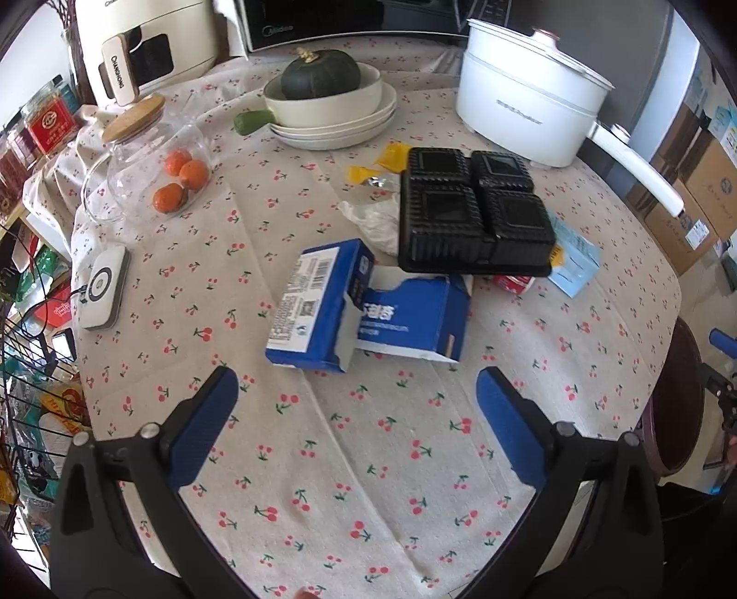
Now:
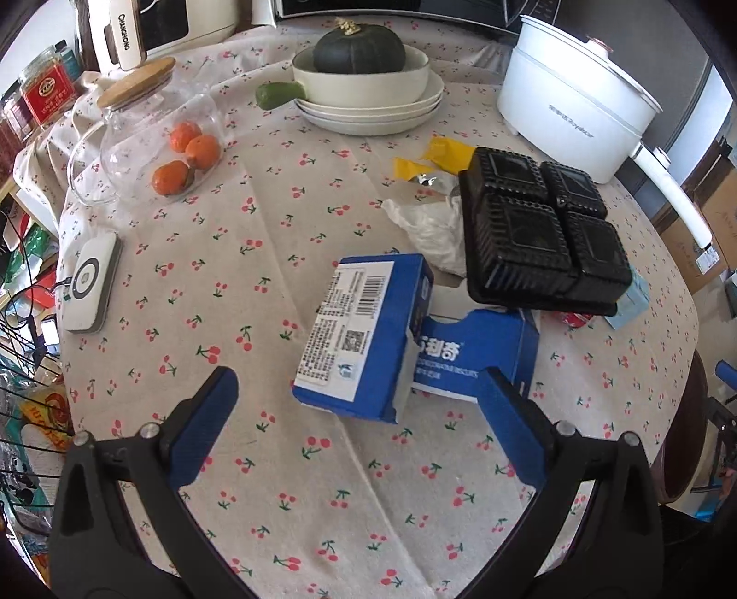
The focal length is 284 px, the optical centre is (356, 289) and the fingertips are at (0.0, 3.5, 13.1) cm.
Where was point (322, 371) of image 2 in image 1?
[285, 334]
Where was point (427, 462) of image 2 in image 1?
[383, 416]
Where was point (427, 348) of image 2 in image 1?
[368, 312]
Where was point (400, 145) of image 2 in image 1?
[360, 154]
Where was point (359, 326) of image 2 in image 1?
[312, 297]
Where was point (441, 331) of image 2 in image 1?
[380, 299]
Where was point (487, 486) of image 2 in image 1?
[442, 441]
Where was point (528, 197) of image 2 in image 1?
[450, 183]
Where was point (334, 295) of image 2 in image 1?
[296, 278]
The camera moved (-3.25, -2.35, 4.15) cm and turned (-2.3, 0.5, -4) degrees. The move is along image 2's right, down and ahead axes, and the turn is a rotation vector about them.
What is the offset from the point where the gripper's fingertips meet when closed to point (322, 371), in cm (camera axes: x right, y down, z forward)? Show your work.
In image 1: (285, 334)
Lens distortion: small
Without the rotation = (285, 334) rotated by (2.3, -0.5, 4) degrees = (280, 317)
Parallax in y = 317 - 371 = -54 px
Pixels from centre = 317 - 289 = 28 px
Depth = (focal length * move down - pixels from centre * move ahead) / parallax = (284 * (-2.35) - 28 * 4.15) / (-54) = (-667.4 - 116.2) / (-54) = -783.6 / (-54) = 14.5 cm
Right of the camera = (x - centre x) * depth / focal length = (322 - 356) * 14.5 / 284 = -1.7 cm
Down from the camera = (y - centre y) * depth / focal length = (371 - 289) * 14.5 / 284 = 4.2 cm
Offset = (right, down, depth) - fingertips = (-1.7, 4.2, 14.5) - (0.0, 3.5, 13.1) = (-1.7, 0.7, 1.4) cm
Would closing now pinch that exact spot? maybe
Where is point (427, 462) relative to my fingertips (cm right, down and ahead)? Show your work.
In image 1: (383, 416)
Lens distortion: too large to triangulate
Depth by eye ≈ 14.5 cm
Right of the camera ≈ 4.3 cm
Down from the camera ≈ 10.5 cm
Offset = (right, down, depth) - fingertips = (4.3, 10.5, 14.5) - (0.0, 3.5, 13.1) = (4.3, 7.0, 1.4) cm
Would closing now pinch that exact spot? no
